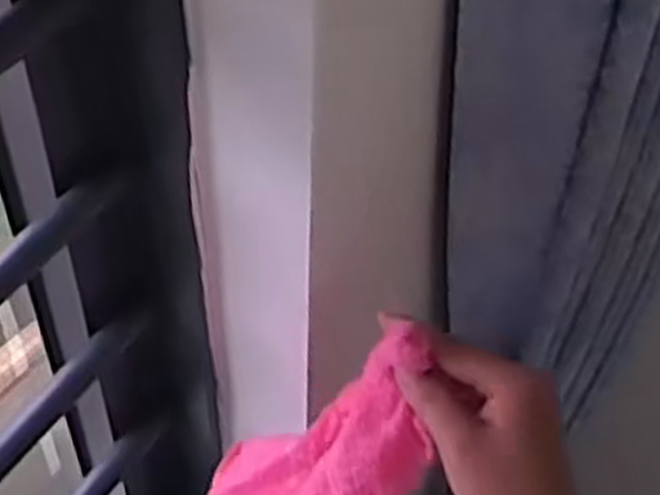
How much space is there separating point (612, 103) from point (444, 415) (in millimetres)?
273

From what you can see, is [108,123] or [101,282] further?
[101,282]

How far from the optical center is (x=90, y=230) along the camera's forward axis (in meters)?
0.603

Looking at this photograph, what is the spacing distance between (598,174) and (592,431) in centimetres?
34.7

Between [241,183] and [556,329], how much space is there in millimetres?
382

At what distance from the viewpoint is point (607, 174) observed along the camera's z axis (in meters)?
0.751

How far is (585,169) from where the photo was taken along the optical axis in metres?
0.741

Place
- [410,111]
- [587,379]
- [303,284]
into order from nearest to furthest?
[303,284], [410,111], [587,379]

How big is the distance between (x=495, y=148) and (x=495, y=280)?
0.150 metres

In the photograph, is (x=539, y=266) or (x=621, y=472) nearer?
(x=539, y=266)

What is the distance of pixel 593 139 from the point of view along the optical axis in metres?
0.719

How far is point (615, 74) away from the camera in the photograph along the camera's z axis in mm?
674

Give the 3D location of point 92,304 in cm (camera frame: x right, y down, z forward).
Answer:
(-15.3, 3.7, 64.4)

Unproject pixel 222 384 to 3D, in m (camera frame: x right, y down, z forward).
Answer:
(-0.080, 0.102, 0.754)

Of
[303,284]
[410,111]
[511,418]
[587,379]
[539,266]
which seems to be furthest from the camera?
[587,379]

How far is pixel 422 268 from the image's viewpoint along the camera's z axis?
0.829 m

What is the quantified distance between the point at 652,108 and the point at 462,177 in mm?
134

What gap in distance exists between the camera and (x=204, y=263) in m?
0.659

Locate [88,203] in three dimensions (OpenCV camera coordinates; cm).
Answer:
(-14.0, -2.6, 58.1)

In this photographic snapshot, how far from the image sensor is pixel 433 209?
31.29 inches

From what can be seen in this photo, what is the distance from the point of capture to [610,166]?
2.441 ft

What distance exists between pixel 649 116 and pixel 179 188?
33.1 cm

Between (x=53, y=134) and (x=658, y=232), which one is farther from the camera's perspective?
(x=658, y=232)
